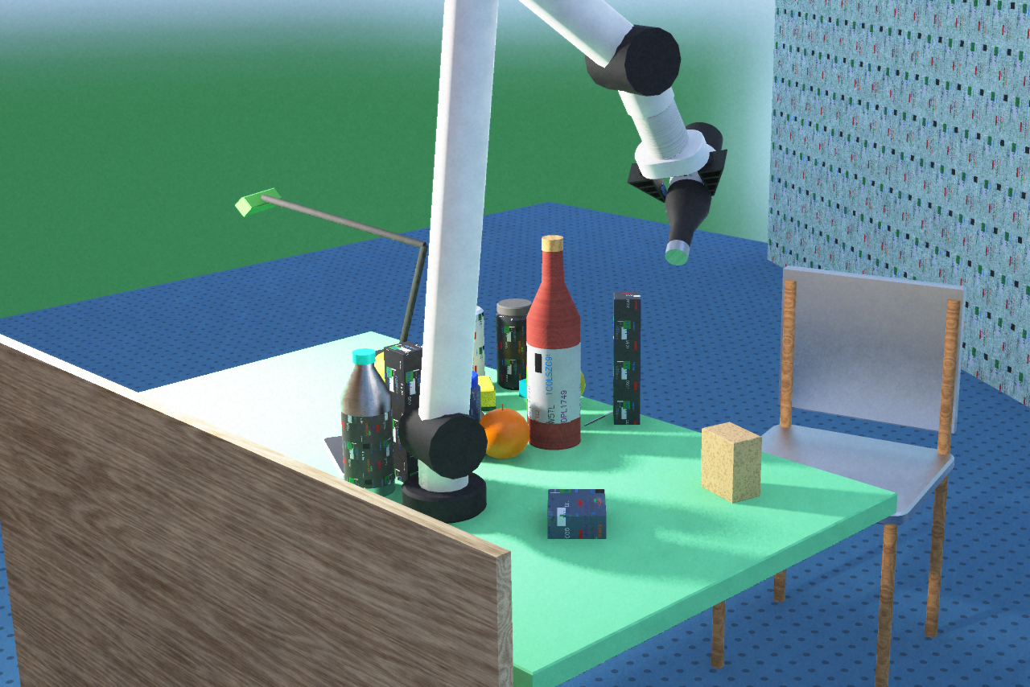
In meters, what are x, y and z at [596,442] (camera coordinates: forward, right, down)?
(2.194, 0.118, 0.143)

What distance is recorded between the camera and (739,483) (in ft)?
6.463

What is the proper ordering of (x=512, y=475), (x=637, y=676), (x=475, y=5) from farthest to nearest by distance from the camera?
(x=637, y=676)
(x=512, y=475)
(x=475, y=5)

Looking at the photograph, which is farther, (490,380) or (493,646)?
(490,380)

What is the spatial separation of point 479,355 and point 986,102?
11.101 feet

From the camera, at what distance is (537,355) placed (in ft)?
7.006

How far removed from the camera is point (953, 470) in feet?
15.070

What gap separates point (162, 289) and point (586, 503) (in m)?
5.222

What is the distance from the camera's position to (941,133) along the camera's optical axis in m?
5.522

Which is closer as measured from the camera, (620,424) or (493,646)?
(493,646)

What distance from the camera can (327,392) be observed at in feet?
7.985

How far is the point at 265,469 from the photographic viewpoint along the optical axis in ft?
5.716

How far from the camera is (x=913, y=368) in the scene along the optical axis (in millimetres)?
3451

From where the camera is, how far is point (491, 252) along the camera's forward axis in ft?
24.306

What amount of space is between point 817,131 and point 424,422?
4.931 meters

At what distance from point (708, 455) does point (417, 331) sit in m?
4.164

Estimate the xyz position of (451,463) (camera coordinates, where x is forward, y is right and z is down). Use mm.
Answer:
(1909, -79, 151)

